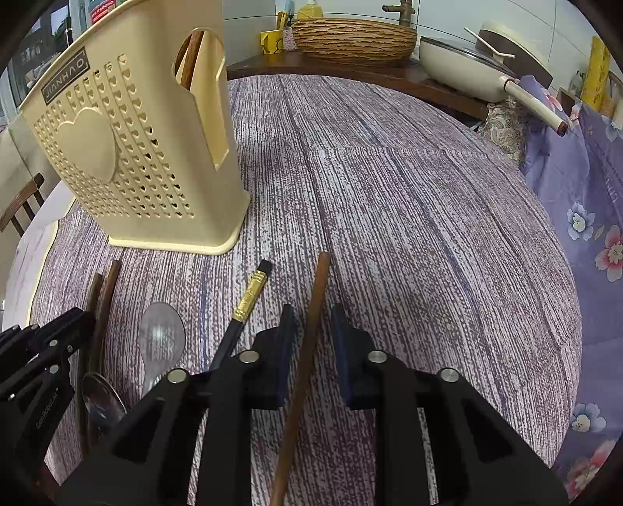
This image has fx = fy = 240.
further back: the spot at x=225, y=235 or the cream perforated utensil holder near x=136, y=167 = the spot at x=225, y=235
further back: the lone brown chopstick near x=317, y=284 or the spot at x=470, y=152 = the spot at x=470, y=152
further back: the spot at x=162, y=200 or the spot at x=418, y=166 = the spot at x=418, y=166
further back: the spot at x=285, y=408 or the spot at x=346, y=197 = the spot at x=346, y=197
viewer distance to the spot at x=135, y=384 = 9.7 cm
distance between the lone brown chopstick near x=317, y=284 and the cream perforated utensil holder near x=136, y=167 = 12.0 cm
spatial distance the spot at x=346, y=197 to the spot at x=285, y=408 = 15.0 cm
